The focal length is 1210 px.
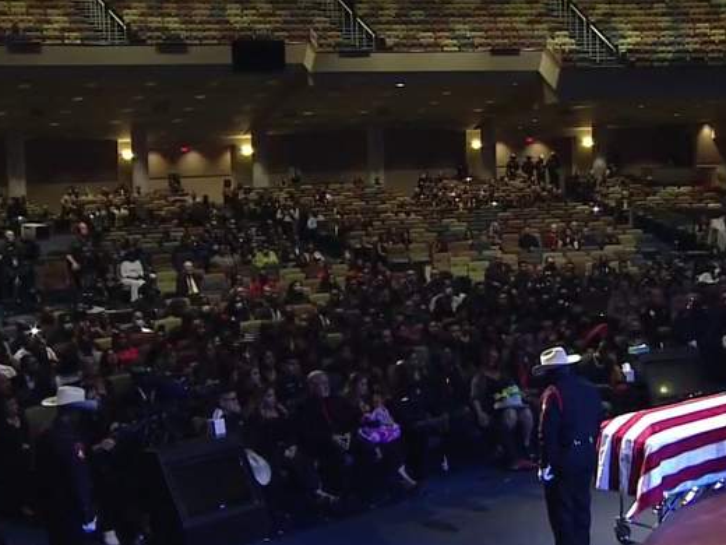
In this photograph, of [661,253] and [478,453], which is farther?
[661,253]

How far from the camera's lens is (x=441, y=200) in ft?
95.1

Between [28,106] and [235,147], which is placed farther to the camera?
[235,147]

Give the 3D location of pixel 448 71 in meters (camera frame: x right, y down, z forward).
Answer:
(2.04, -4.77, 28.65)

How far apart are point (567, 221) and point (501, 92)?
19.8ft

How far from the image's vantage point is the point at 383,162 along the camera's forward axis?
1398 inches

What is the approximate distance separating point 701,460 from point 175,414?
4.25 m

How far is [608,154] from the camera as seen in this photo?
36672 millimetres

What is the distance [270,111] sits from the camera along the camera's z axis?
105 ft

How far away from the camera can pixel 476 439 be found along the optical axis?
11.3 m

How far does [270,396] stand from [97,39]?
17649 mm

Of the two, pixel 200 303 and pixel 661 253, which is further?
pixel 661 253

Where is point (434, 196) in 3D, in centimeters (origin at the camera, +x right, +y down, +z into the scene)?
(177, -188, 2971)

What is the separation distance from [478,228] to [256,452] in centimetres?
1696

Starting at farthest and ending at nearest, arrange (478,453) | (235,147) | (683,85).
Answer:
(235,147) → (683,85) → (478,453)

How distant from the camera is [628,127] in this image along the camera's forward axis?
3726cm

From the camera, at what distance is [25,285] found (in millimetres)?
19489

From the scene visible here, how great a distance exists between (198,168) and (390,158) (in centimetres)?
577

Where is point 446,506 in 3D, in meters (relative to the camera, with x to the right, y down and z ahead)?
(0.69, 1.95, 10.05)

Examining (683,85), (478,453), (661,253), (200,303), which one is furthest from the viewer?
(683,85)

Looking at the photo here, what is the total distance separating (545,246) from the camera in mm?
23976

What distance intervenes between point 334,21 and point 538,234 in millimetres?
9041

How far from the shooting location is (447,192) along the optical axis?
99.8 feet
